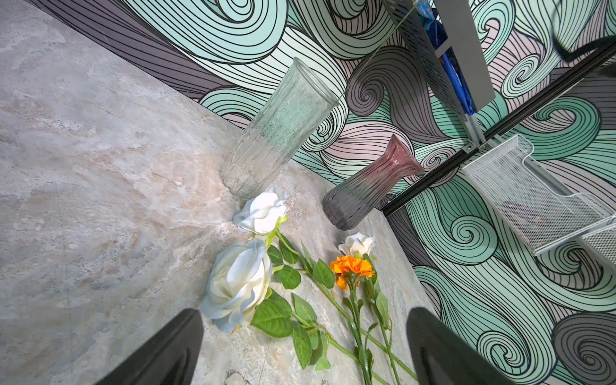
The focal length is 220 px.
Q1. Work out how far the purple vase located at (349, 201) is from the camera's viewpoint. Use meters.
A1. 0.49 meters

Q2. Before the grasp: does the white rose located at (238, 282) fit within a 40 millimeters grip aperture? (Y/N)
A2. N

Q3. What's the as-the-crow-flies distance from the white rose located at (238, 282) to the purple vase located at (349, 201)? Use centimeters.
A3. 34 centimeters

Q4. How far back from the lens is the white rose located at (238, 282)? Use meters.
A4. 0.20 meters

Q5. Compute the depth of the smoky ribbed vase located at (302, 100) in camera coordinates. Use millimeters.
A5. 269 millimeters

